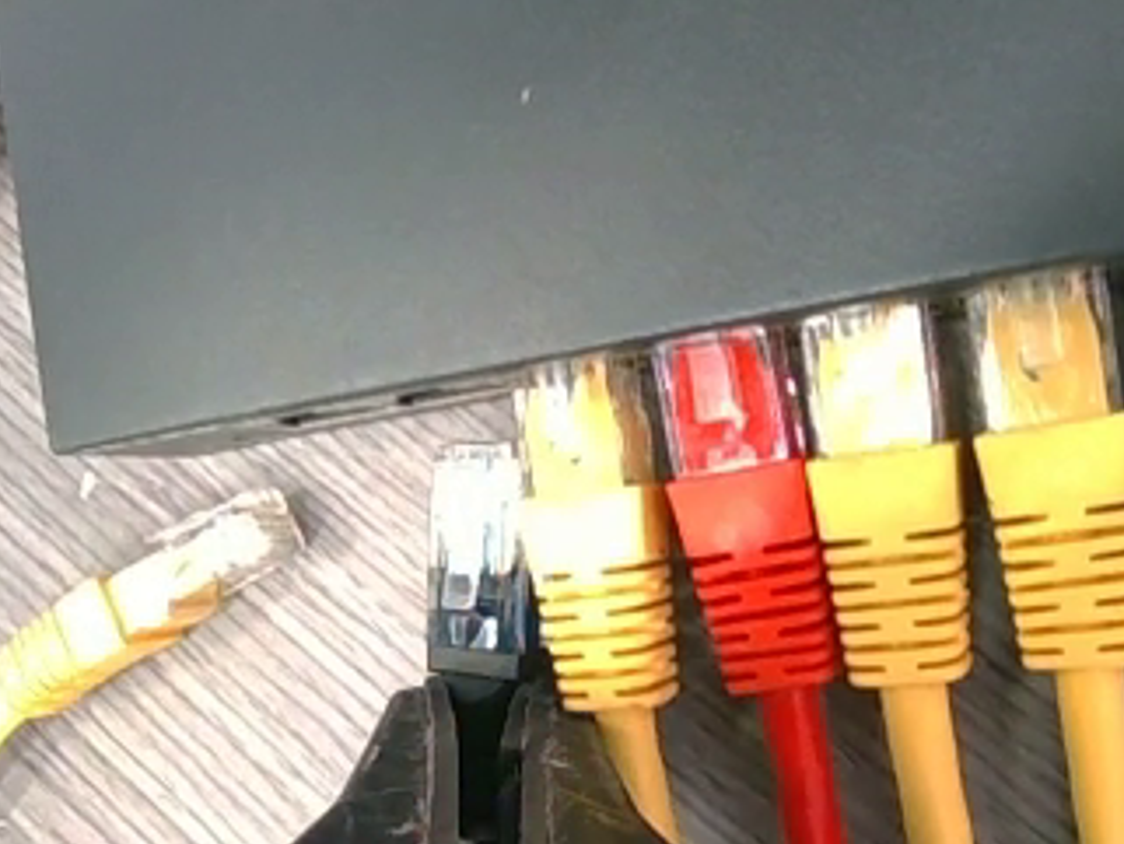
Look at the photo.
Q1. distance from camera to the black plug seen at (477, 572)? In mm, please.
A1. 142 mm

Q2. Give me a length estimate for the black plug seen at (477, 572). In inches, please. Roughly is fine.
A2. 1 in

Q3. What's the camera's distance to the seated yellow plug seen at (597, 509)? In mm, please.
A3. 132 mm

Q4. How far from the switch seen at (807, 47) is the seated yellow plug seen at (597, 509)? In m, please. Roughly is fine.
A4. 0.05 m

